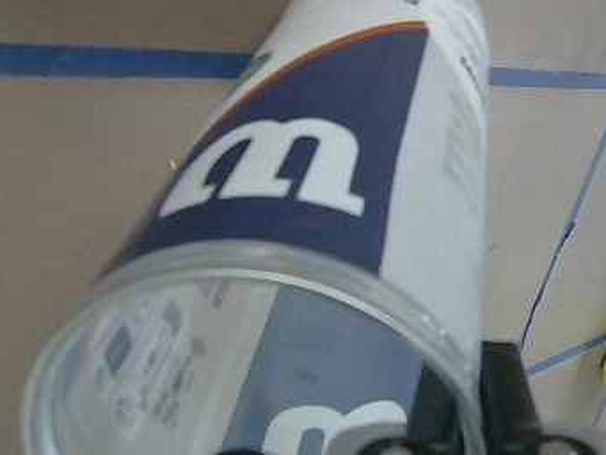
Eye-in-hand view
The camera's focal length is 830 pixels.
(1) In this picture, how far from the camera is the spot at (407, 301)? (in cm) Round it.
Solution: 13
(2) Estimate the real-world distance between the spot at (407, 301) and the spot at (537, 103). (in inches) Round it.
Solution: 14
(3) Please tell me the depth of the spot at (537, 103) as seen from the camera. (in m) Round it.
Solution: 0.45
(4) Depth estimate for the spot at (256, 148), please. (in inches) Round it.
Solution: 6
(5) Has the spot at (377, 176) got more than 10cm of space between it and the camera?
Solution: Yes
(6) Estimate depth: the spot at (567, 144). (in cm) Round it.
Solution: 50
